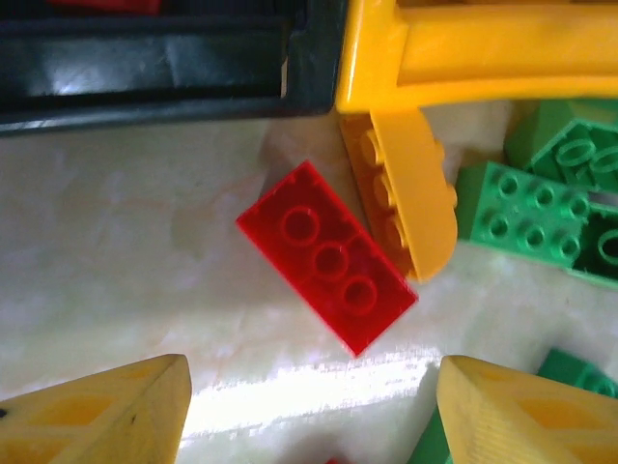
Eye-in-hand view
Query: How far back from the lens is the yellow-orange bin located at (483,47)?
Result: The estimated depth of the yellow-orange bin located at (483,47) from the camera is 11.1 cm.
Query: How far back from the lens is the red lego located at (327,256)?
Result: The estimated depth of the red lego located at (327,256) from the camera is 13.2 cm.
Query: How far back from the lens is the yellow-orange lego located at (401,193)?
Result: The estimated depth of the yellow-orange lego located at (401,193) from the camera is 12.3 cm.
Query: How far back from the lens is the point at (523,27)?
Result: The estimated depth of the point at (523,27) from the camera is 11.0 cm.
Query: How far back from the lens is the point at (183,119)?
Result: The estimated depth of the point at (183,119) from the camera is 10.8 cm.
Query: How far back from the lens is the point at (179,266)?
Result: The estimated depth of the point at (179,266) from the camera is 14.2 cm.
